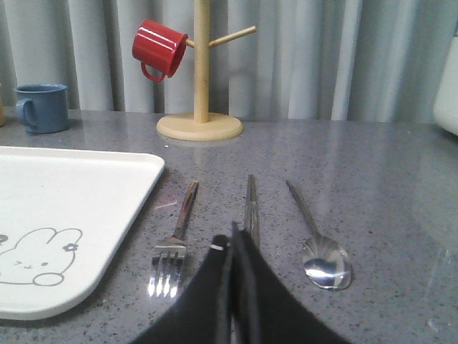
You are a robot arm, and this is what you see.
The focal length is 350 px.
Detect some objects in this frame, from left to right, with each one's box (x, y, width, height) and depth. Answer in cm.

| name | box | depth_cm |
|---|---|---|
| white tray | [0, 146, 165, 174] | 32.8 |
| blue mug | [14, 84, 55, 49] | 54.7 |
| red mug | [132, 19, 56, 63] | 54.1 |
| silver fork | [148, 181, 50, 117] | 27.1 |
| wooden mug rack | [157, 0, 99, 141] | 60.0 |
| silver spoon | [286, 181, 66, 109] | 27.4 |

